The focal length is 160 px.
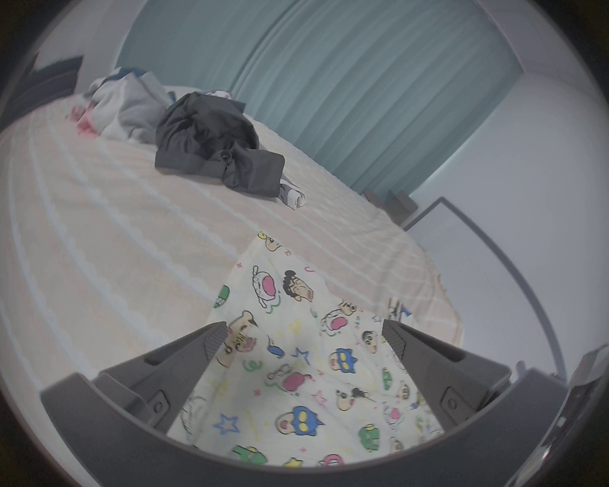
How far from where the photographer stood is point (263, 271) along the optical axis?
0.241 m

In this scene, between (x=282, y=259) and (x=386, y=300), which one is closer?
(x=282, y=259)

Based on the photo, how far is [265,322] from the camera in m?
0.195

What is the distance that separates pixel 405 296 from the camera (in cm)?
45.9

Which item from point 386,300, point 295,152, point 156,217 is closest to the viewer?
point 156,217

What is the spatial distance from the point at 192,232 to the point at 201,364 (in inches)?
8.22

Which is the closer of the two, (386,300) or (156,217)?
(156,217)

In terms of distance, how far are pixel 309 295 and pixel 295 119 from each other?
4.303 feet

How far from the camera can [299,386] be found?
0.488 ft

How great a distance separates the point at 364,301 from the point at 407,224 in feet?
3.912

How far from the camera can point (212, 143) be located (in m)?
0.298

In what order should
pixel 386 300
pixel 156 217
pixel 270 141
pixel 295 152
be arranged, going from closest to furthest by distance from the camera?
1. pixel 156 217
2. pixel 386 300
3. pixel 270 141
4. pixel 295 152

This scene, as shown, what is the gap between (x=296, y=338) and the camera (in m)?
0.206

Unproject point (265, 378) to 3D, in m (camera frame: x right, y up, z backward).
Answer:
(-0.043, -0.152, -0.151)

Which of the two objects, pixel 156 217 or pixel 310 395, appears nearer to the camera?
pixel 310 395

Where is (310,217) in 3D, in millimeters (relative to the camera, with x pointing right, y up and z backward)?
(17, 74, -465)

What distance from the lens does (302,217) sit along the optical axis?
440mm

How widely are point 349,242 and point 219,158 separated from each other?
1.389 ft

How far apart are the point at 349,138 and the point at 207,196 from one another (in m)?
1.262

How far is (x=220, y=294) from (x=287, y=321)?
9.7cm

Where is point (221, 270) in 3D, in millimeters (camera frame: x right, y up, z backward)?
(-116, -37, -214)

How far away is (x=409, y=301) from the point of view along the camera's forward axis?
1.465 feet

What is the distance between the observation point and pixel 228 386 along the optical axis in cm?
12.5
